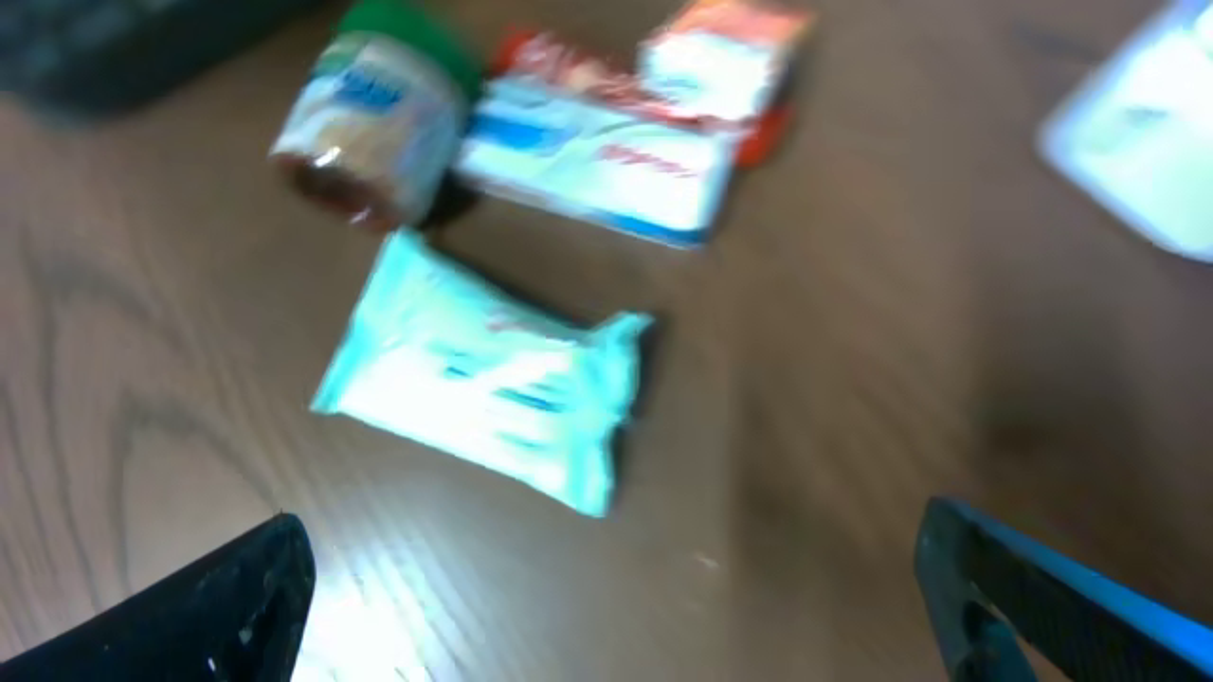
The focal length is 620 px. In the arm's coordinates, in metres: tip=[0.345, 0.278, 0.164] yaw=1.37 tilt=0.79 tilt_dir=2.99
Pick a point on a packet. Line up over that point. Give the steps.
Packet: pixel (465, 372)
Where the gripper would land: (623, 567)
Gap right in the image ≈ -0.064 m
Gap up in the image ≈ 0.076 m
Image right, in the arm's axes = (cos(yaw), sin(yaw)) = (cos(1.37), sin(1.37)) = (0.199, 0.980)
Image up, in the arm's axes = (-sin(yaw), cos(yaw)) = (-0.980, 0.199)
Move = gap right × image right + gap up × image up = -0.064 × (0.199, 0.980) + 0.076 × (-0.980, 0.199) = (-0.087, -0.048) m
New position = tip + move = (0.345, 0.278) + (-0.087, -0.048) = (0.258, 0.230) m
Distance to move = √((-0.087)² + (-0.048)²) = 0.099 m
Lined up to begin with (within 0.02 m)? 0.099 ≥ 0.02, so no
